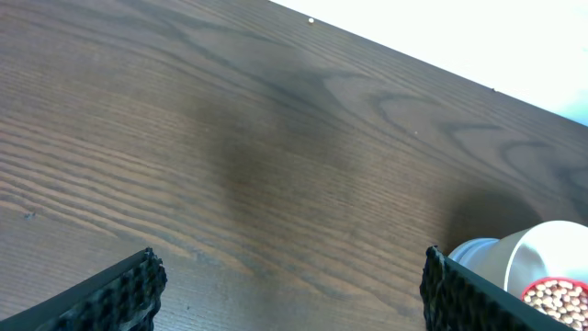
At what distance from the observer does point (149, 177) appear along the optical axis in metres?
0.30

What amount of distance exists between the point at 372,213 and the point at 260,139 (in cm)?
15.6

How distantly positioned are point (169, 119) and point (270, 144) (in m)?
0.11

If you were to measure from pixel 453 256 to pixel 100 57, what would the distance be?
45.8 centimetres

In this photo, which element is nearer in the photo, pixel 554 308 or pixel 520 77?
pixel 554 308

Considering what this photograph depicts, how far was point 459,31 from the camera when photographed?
1.274 ft

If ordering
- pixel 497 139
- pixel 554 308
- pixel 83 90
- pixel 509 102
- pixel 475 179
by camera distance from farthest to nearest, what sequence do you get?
pixel 509 102 → pixel 497 139 → pixel 475 179 → pixel 83 90 → pixel 554 308

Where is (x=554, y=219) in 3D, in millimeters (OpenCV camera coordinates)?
(354, 73, 405)

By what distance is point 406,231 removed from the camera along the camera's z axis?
0.35 meters

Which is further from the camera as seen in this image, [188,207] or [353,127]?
[353,127]

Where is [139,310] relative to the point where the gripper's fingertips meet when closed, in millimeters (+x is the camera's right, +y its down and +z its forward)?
(-43, 6, -13)

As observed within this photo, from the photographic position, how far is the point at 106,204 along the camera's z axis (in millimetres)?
286

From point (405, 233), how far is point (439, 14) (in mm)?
278

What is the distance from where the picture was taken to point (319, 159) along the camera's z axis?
35.3cm

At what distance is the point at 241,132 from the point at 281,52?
129mm

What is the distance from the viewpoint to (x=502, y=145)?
1.399 feet

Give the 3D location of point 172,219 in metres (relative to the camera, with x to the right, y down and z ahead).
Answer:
(-0.123, 0.053, 0.295)

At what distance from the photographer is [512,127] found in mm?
443

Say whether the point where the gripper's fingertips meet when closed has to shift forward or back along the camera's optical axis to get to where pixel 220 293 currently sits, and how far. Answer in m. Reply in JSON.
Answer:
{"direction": "forward", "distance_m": 0.188}

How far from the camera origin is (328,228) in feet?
1.08

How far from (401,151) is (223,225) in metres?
0.24

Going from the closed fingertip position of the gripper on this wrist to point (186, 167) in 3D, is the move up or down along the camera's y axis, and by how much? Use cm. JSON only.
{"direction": "up", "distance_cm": 3.2}

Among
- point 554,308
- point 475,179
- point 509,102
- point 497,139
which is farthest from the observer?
point 509,102

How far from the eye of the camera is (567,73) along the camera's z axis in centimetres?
40.0

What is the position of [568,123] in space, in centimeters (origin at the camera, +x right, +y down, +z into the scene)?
(43.6, -6.8, 47.4)

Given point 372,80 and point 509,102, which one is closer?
point 372,80

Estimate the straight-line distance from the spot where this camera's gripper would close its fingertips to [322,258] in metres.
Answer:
0.23
